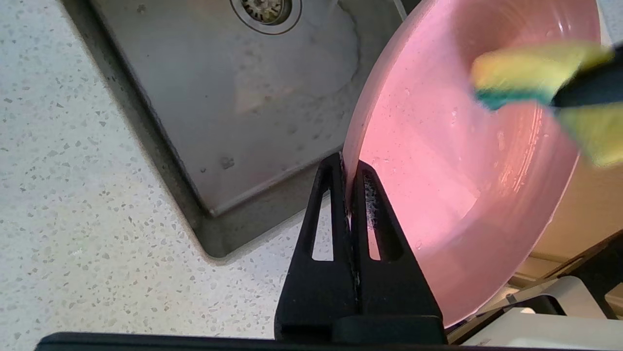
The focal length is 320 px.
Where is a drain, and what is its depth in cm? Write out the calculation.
Pixel: (269, 16)
Endpoints: (238, 17), (299, 17)
Size in pixels = 299 - 238 = 61 px
True size: about 10.3 cm
Distance from the camera = focal length * true size / size in pixels = 320 * 10.3 / 61 = 54.0 cm
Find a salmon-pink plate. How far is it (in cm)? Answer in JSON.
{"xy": [472, 165], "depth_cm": 20.0}
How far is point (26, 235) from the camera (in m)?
0.21
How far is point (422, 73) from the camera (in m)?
0.15
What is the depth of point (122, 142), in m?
0.23
